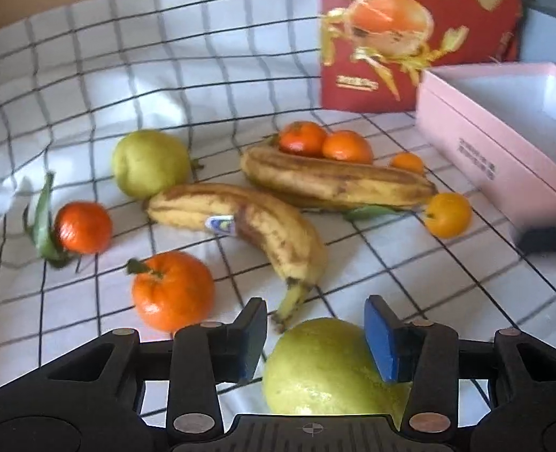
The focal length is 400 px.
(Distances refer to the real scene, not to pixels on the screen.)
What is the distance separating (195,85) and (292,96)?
0.106 metres

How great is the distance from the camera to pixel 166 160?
0.970ft

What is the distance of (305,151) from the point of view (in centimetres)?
32.3

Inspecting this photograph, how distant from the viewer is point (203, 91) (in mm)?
365

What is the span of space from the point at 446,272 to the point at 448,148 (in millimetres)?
140

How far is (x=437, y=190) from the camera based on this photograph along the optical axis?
0.281 metres

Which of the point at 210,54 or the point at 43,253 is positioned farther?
the point at 210,54

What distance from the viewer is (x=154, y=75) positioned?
34.7 centimetres

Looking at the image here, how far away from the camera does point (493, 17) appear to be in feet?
1.112

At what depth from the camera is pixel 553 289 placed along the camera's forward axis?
8.66 inches

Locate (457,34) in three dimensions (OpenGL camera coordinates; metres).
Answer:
(0.182, 0.196, -0.346)

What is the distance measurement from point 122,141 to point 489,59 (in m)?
0.385

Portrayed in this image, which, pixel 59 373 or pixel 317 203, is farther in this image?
pixel 317 203

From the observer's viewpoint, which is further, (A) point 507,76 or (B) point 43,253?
(A) point 507,76

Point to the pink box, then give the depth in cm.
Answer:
(480,162), 29.0 cm

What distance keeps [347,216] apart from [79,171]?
0.236 meters

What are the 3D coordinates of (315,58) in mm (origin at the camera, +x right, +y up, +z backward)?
(41, 194, -432)

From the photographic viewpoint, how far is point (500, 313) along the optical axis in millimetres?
214
